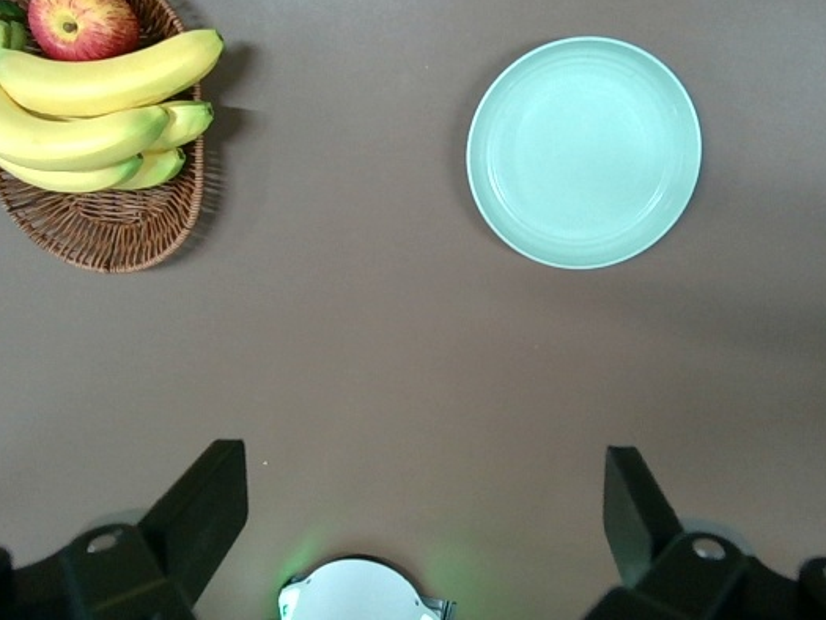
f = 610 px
(1) Please work out how wide the shallow mint-green plate is. Answer in centimetres.
Solution: Around 20.1 cm.
(2) How far back from the lens is the shallow mint-green plate? Answer in centimetres.
Solution: Around 54.0 cm.
